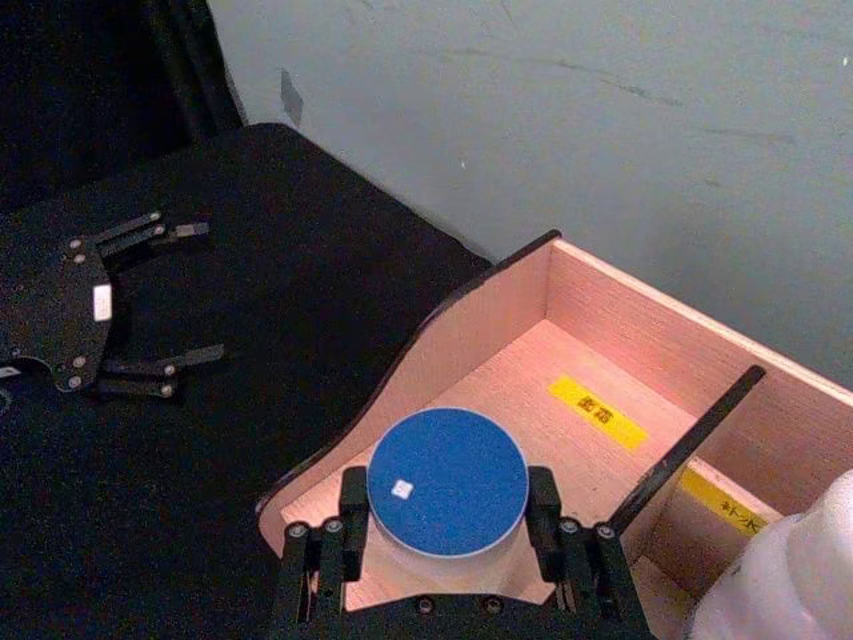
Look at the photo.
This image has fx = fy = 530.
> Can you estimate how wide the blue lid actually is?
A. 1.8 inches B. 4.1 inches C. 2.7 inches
A
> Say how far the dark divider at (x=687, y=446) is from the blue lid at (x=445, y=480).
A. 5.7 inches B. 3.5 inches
B
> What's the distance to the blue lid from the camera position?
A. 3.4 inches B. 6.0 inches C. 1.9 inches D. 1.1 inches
B
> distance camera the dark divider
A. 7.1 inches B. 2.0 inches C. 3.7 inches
A
